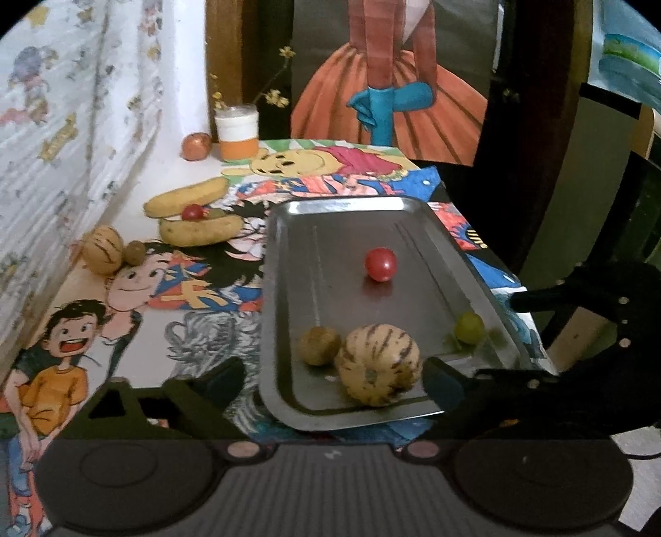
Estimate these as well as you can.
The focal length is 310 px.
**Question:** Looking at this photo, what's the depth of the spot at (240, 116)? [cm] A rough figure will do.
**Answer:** 50 centimetres

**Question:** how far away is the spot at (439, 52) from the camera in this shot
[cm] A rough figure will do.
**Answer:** 66 centimetres

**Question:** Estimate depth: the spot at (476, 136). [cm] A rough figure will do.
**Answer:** 84 centimetres

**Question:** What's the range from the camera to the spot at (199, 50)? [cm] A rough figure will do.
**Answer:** 46 centimetres

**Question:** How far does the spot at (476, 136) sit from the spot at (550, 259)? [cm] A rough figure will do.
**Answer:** 46 centimetres

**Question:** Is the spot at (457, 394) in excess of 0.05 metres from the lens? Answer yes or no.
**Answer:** Yes

